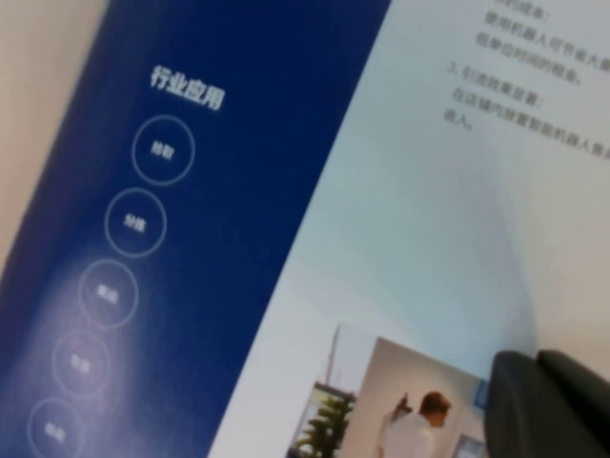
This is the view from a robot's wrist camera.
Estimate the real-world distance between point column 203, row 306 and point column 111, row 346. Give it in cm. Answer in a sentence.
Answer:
Taking depth into account, point column 203, row 306 and point column 111, row 346 are 2.4 centimetres apart.
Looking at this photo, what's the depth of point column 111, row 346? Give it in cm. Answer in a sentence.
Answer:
The distance between the camera and point column 111, row 346 comes out to 13.3 centimetres.
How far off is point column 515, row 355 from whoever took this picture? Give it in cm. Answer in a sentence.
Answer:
The z-distance from the camera to point column 515, row 355 is 11.3 centimetres.
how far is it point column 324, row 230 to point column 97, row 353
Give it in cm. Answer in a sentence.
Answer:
Measured point to point, point column 324, row 230 and point column 97, row 353 are 6.0 centimetres apart.
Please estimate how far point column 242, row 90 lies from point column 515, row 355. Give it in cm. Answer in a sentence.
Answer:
Between point column 242, row 90 and point column 515, row 355, the distance is 7.9 centimetres.
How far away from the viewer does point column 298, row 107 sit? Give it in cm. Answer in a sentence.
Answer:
Measured from the camera, point column 298, row 107 is 12.6 centimetres away.
